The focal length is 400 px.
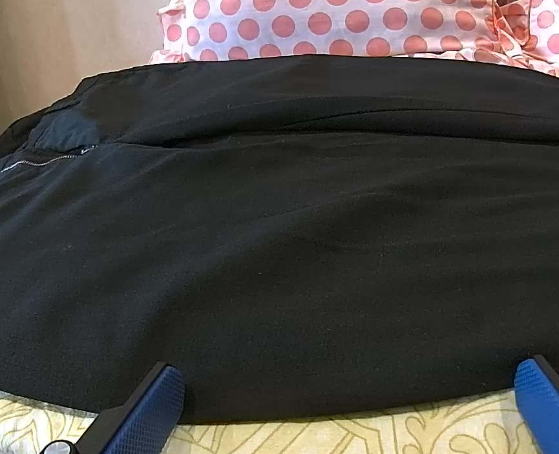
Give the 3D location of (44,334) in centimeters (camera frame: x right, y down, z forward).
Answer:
(-9.7, 4.0, 13.7)

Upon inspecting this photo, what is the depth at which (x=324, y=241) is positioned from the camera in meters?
0.160

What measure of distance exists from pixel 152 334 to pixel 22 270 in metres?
0.099

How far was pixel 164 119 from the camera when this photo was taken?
288 millimetres

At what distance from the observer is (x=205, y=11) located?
0.465m

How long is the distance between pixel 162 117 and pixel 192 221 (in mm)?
150

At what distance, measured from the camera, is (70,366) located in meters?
0.125

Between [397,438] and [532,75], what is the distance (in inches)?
15.51

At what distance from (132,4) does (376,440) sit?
74.0cm

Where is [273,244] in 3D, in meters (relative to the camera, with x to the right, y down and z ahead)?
(-0.003, 0.007, 0.159)

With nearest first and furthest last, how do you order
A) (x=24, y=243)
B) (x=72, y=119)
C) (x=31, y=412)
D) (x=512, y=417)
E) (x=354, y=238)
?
(x=512, y=417) < (x=31, y=412) < (x=354, y=238) < (x=24, y=243) < (x=72, y=119)

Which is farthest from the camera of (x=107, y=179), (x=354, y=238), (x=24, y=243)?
(x=107, y=179)

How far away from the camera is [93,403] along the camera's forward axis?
0.113m

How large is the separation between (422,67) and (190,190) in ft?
0.863

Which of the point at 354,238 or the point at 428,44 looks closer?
the point at 354,238

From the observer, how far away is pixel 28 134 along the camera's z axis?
1.290 feet

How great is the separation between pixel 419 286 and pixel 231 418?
79 mm

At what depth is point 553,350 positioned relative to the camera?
10.0cm

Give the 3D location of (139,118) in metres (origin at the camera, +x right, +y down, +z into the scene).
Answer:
(-0.125, -0.095, 0.328)

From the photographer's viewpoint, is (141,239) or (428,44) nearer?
(141,239)

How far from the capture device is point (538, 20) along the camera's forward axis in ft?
1.300

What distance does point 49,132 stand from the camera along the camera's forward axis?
0.352 metres

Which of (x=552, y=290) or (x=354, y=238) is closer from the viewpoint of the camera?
(x=552, y=290)
